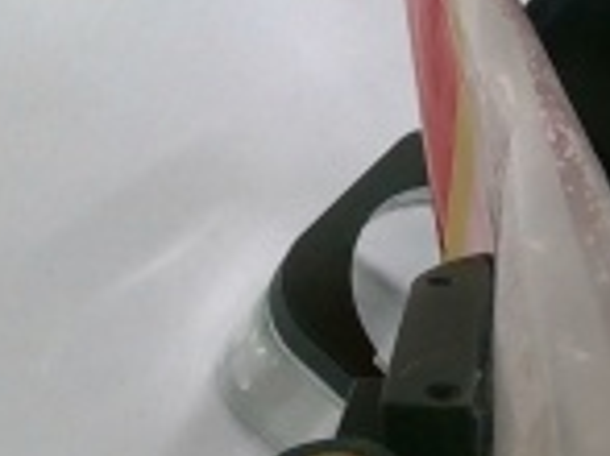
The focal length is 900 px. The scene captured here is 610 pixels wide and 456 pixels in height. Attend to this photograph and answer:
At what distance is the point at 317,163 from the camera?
317mm

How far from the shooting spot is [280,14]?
0.337 metres

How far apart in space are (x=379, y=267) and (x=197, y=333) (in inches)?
2.52

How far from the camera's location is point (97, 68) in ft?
1.014

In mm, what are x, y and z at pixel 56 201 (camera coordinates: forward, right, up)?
(288, -70, 7)

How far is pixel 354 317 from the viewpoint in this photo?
208 millimetres

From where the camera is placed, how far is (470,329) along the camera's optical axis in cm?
9.1

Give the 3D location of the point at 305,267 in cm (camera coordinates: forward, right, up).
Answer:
(21.2, 0.1, -0.9)

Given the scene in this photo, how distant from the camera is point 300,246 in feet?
0.702

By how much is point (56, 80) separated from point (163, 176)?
0.139 feet

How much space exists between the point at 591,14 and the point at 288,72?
0.143m

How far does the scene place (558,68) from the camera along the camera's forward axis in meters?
0.216

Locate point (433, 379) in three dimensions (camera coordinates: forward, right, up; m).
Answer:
(0.084, 0.012, -0.014)

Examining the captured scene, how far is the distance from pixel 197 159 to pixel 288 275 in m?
0.104

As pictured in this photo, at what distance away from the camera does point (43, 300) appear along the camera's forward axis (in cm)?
27.6

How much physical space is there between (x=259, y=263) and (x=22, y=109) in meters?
0.082

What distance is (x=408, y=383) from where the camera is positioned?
83 millimetres
